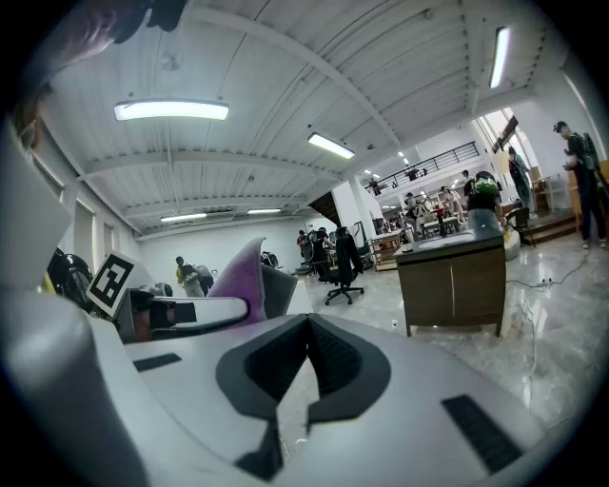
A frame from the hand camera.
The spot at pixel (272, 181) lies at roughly 3.50 meters from the camera.
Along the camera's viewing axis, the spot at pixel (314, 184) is 4.39 meters out.
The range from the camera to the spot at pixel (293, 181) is 3.86 meters.
